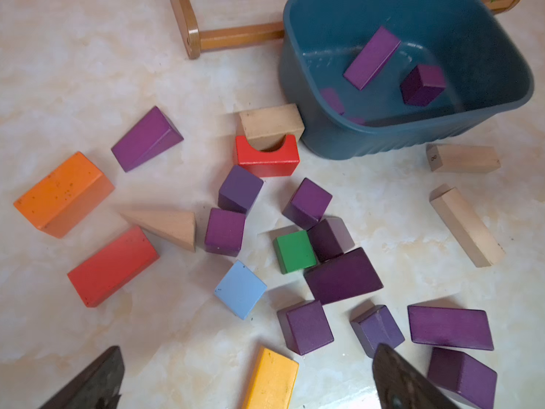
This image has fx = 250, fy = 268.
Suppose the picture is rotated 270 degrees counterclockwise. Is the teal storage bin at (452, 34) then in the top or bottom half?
Bottom
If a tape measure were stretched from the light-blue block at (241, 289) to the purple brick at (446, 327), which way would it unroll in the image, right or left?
Right
